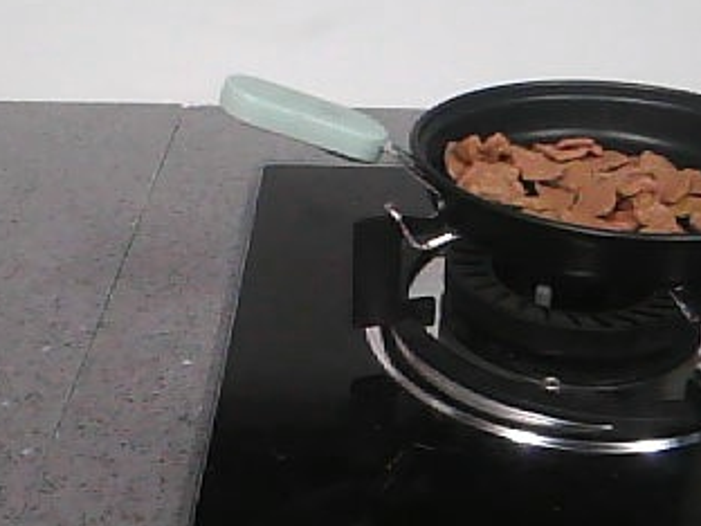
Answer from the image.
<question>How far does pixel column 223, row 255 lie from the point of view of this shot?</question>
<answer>Its depth is about 0.550 m.</answer>
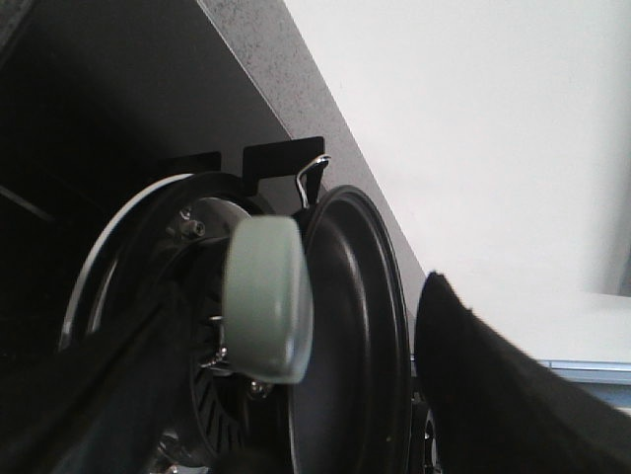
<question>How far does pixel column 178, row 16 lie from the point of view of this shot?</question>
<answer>Its depth is about 0.260 m.</answer>
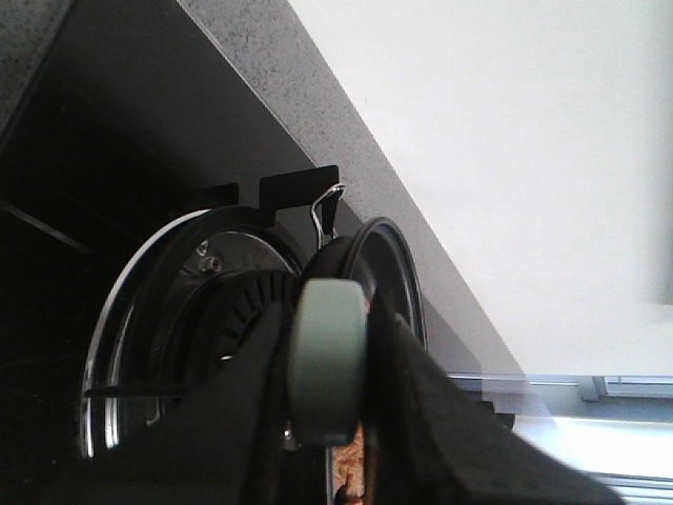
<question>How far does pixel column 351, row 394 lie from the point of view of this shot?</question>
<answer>Its depth is about 0.100 m.</answer>
